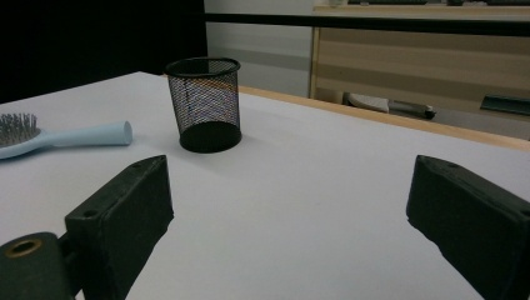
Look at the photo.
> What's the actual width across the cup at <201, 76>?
7.8 centimeters
